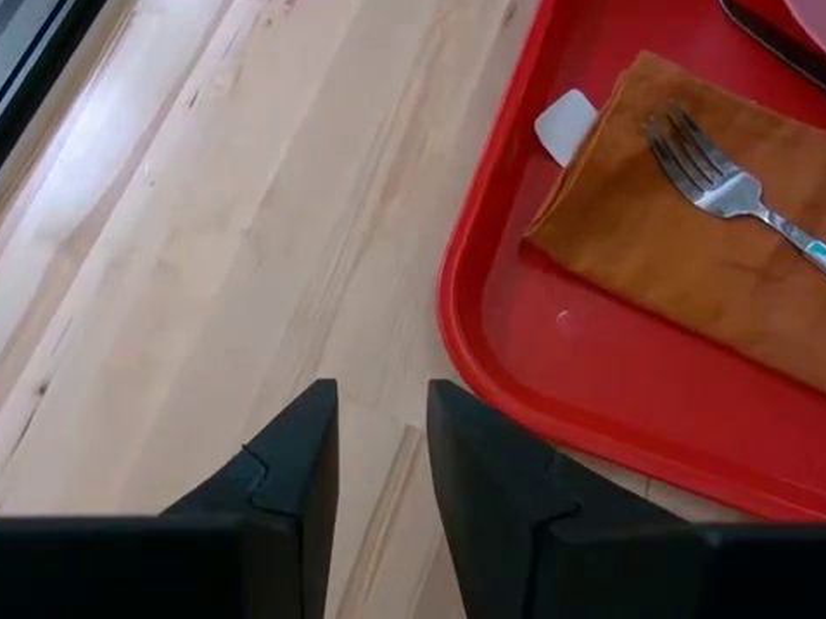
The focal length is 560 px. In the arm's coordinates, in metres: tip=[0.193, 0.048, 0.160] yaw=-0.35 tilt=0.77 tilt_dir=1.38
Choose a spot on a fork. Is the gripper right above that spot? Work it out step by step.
Fork: pixel (717, 185)
Going straight down, the gripper lands at: (419, 494)
Error right in the image ≈ 0.152 m
Error up in the image ≈ 0.137 m
Image right, in the arm's axes = (cos(yaw), sin(yaw)) = (cos(-0.35), sin(-0.35)) = (0.939, -0.343)
Image up, in the arm's axes = (-sin(yaw), cos(yaw)) = (0.343, 0.939)
Move = error right * image right + error up * image up = 0.152 * (0.939, -0.343) + 0.137 * (0.343, 0.939) = (0.190, 0.077) m
Goal = tip + move = (0.193, 0.048) + (0.190, 0.077) = (0.383, 0.125) m
Length of the move = sqrt(0.190^2 + 0.077^2) = 0.205 m
Lined up (within 0.02 m)? 0.205 >= 0.02, so no
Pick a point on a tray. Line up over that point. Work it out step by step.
Tray: pixel (567, 358)
Going straight down, the gripper lands at: (419, 494)
Error right in the image ≈ 0.073 m
Error up in the image ≈ 0.060 m
Image right, in the arm's axes = (cos(yaw), sin(yaw)) = (cos(-0.35), sin(-0.35)) = (0.939, -0.343)
Image up, in the arm's axes = (-sin(yaw), cos(yaw)) = (0.343, 0.939)
Move = error right * image right + error up * image up = 0.073 * (0.939, -0.343) + 0.060 * (0.343, 0.939) = (0.089, 0.031) m
Goal = tip + move = (0.193, 0.048) + (0.089, 0.031) = (0.282, 0.079) m
Length of the move = sqrt(0.089^2 + 0.031^2) = 0.094 m
Lined up to begin with (within 0.02 m)? 0.094 >= 0.02, so no
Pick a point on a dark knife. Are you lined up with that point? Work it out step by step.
Dark knife: pixel (813, 64)
Going straight down, the gripper lands at: (419, 494)
Error right in the image ≈ 0.214 m
Error up in the image ≈ 0.204 m
Image right, in the arm's axes = (cos(yaw), sin(yaw)) = (cos(-0.35), sin(-0.35)) = (0.939, -0.343)
Image up, in the arm's axes = (-sin(yaw), cos(yaw)) = (0.343, 0.939)
Move = error right * image right + error up * image up = 0.214 * (0.939, -0.343) + 0.204 * (0.343, 0.939) = (0.271, 0.118) m
Goal = tip + move = (0.193, 0.048) + (0.271, 0.118) = (0.464, 0.166) m
Length of the move = sqrt(0.271^2 + 0.118^2) = 0.296 m
Lined up (within 0.02 m)? 0.296 >= 0.02, so no
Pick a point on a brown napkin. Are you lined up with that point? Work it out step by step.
Brown napkin: pixel (705, 270)
Going straight down, the gripper lands at: (419, 494)
Error right in the image ≈ 0.139 m
Error up in the image ≈ 0.094 m
Image right, in the arm's axes = (cos(yaw), sin(yaw)) = (cos(-0.35), sin(-0.35)) = (0.939, -0.343)
Image up, in the arm's axes = (-sin(yaw), cos(yaw)) = (0.343, 0.939)
Move = error right * image right + error up * image up = 0.139 * (0.939, -0.343) + 0.094 * (0.343, 0.939) = (0.163, 0.041) m
Goal = tip + move = (0.193, 0.048) + (0.163, 0.041) = (0.356, 0.089) m
Length of the move = sqrt(0.163^2 + 0.041^2) = 0.168 m
Lined up (within 0.02 m)? 0.168 >= 0.02, so no
